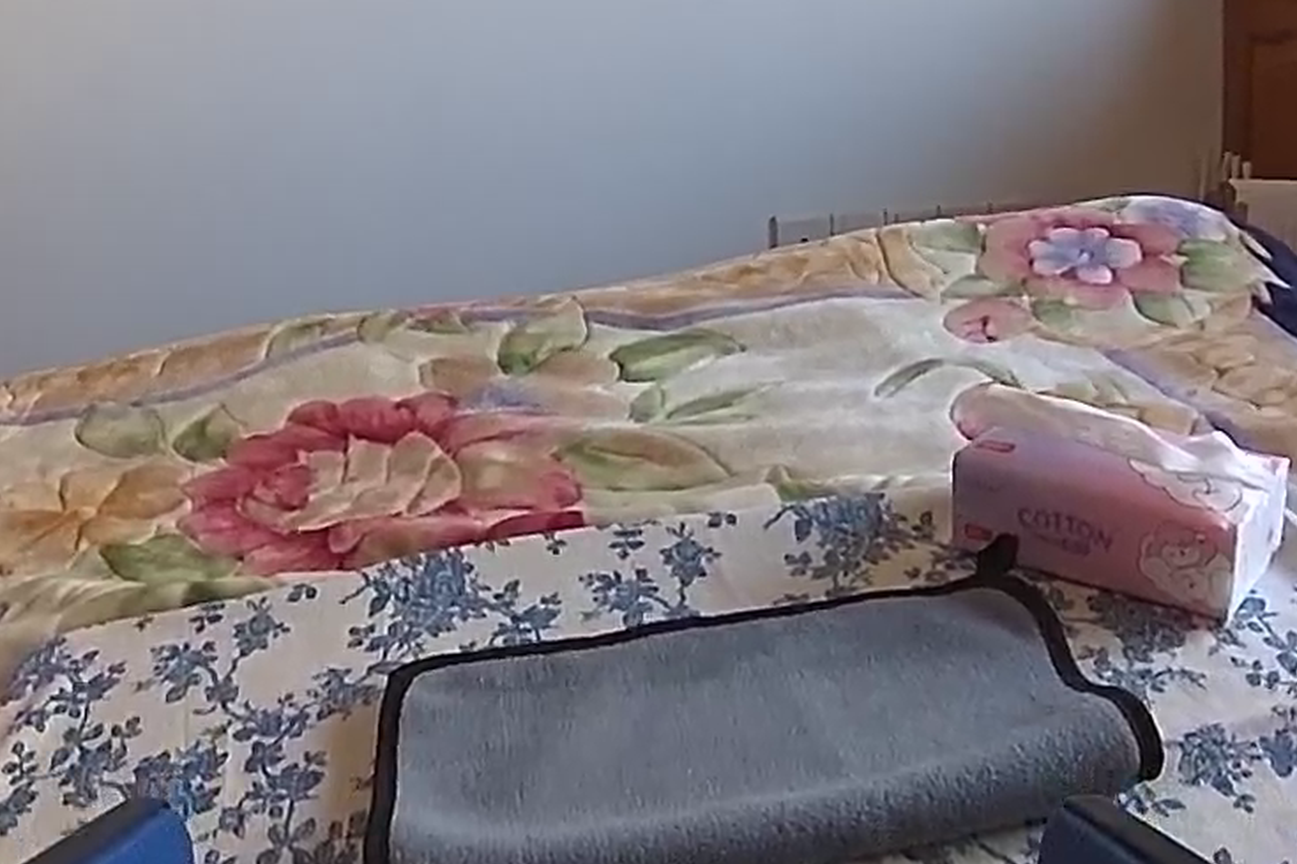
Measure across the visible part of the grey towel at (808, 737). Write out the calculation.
True span ≈ 29.4 cm
Opposite edges: (369, 804), (1122, 690)
Apparent span = √((1122 - 369)² + (804 - 690)²) = 762 px
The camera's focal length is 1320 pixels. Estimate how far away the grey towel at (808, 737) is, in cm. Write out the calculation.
Distance from the camera = focal length · true span / apparent span = 1320 · 29.4 / 762 = 50.9 cm
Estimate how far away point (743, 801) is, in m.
0.474
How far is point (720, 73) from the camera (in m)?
1.785
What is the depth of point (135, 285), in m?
1.781
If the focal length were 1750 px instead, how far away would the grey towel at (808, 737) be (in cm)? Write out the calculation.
Distance from the camera = focal length · true span / apparent span = 1750 · 29.4 / 762 = 67.5 cm
